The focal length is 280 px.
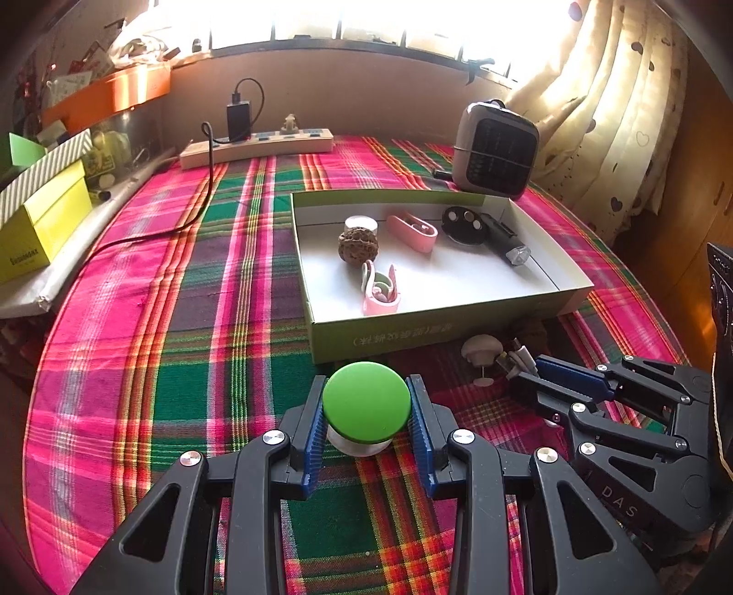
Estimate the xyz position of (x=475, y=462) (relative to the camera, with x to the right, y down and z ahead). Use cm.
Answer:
(3.0, 4.1, 6.5)

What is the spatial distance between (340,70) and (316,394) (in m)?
0.622

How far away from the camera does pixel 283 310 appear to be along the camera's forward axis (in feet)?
0.589

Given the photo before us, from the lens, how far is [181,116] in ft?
1.311

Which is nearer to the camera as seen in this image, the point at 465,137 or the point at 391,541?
the point at 391,541

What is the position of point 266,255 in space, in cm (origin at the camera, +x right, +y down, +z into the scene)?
(-8.0, -4.5, 21.4)

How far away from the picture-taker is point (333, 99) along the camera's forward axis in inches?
18.58

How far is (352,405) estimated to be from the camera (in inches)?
3.83

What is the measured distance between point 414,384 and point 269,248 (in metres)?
0.171

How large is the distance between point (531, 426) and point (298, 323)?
161mm

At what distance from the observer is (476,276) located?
0.225 meters

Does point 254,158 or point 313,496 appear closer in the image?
point 313,496

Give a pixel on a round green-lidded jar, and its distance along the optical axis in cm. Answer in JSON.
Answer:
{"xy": [365, 403], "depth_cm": 9.8}

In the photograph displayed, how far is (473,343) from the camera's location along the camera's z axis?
0.156 m

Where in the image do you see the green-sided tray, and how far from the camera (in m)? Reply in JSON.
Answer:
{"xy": [412, 337], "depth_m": 0.156}

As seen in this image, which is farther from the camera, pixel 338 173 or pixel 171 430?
pixel 338 173

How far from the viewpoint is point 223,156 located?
351 mm

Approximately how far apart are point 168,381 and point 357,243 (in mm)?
154

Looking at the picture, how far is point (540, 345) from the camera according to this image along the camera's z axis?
162 millimetres
